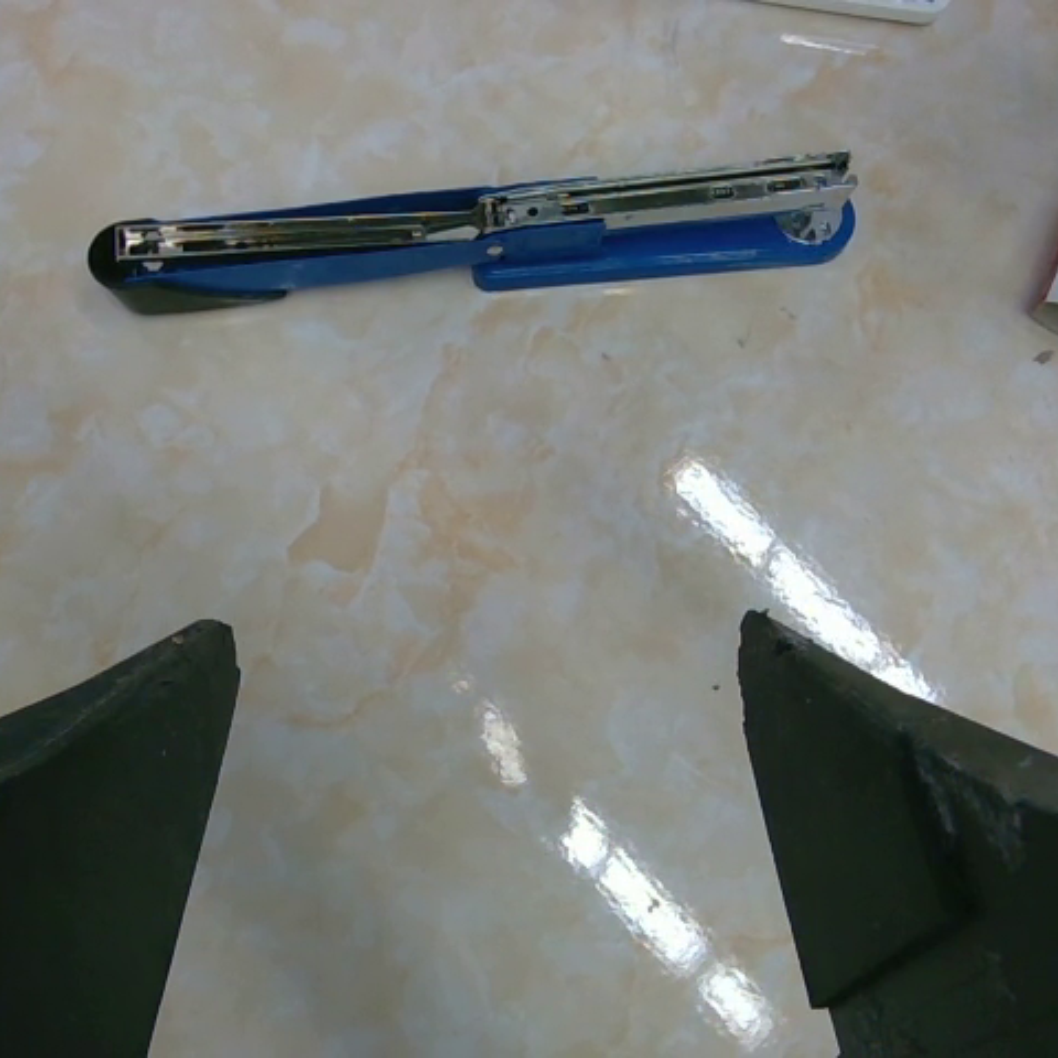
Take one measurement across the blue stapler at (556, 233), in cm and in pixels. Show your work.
Real size ≈ 27.8 cm
Endpoints: (97, 278), (851, 205)
Size in the image = sqrt((851 - 97)^2 + (278 - 205)^2) = 758 px
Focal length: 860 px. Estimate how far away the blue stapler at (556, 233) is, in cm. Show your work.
Distance from the camera = focal length * real size / size in the image = 860 * 27.8 / 758 = 31.5 cm
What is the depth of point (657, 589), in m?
0.311
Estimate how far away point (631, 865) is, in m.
0.290
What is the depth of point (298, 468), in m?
0.316
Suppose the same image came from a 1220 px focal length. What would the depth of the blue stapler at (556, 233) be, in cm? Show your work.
Distance from the camera = focal length * real size / size in the image = 1220 * 27.8 / 758 = 44.7 cm
